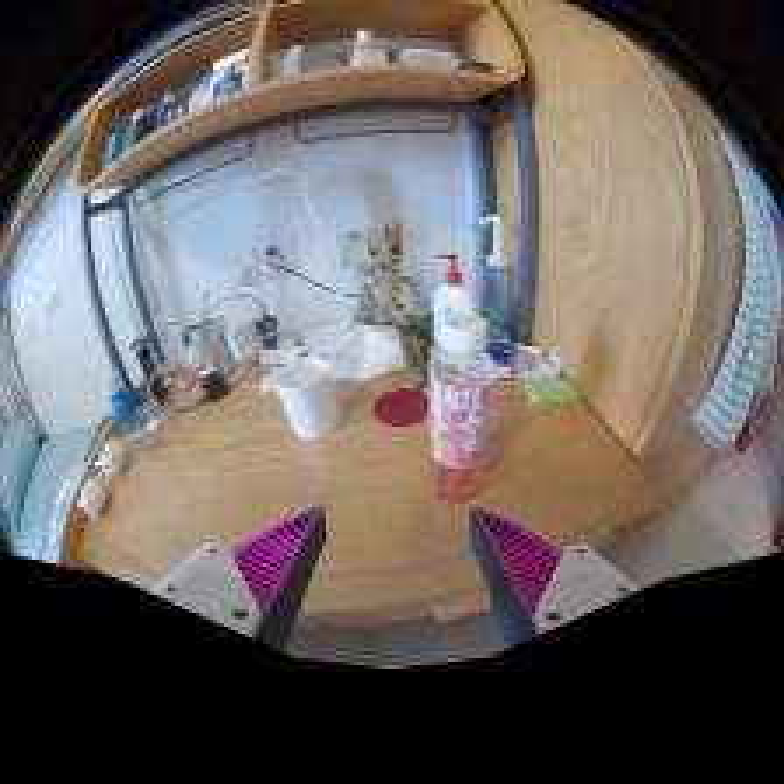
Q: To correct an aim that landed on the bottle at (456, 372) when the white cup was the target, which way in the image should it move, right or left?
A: left
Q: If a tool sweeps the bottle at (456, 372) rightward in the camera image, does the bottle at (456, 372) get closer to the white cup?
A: no
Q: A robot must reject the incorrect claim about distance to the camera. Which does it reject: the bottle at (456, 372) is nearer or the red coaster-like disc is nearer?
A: the red coaster-like disc is nearer
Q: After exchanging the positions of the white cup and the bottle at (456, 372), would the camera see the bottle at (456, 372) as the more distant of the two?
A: yes
